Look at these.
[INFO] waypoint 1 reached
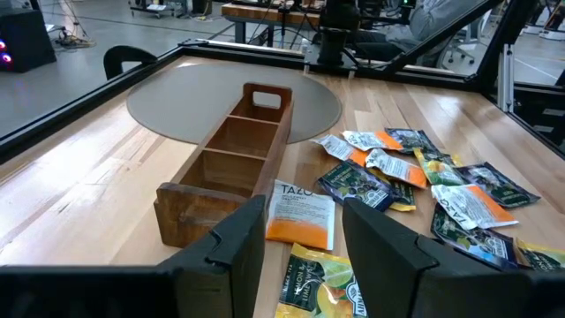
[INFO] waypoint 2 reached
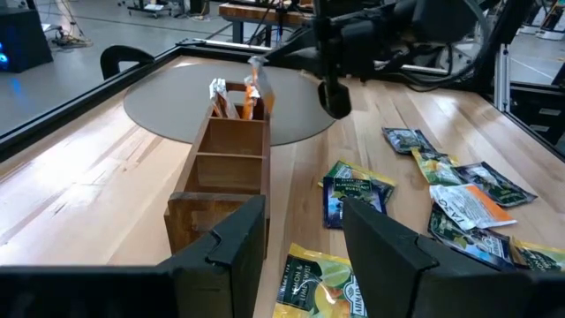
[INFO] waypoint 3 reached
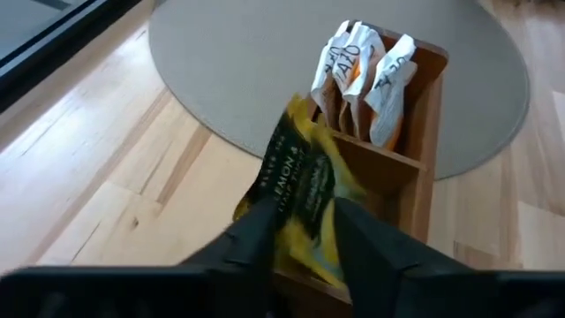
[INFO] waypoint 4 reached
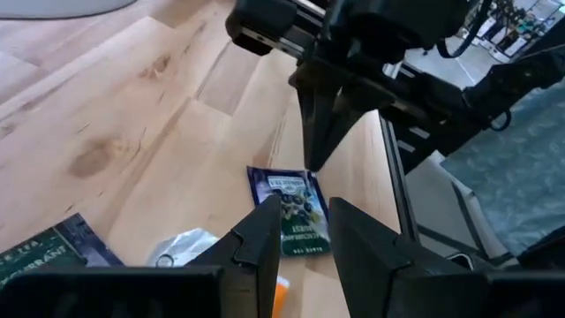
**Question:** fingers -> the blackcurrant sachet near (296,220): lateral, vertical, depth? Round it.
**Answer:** left by 0 cm; down by 6 cm; forward by 9 cm

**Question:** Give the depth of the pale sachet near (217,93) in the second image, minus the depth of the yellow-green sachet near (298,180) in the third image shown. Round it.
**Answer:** 24 cm

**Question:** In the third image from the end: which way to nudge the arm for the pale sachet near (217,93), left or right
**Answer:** left

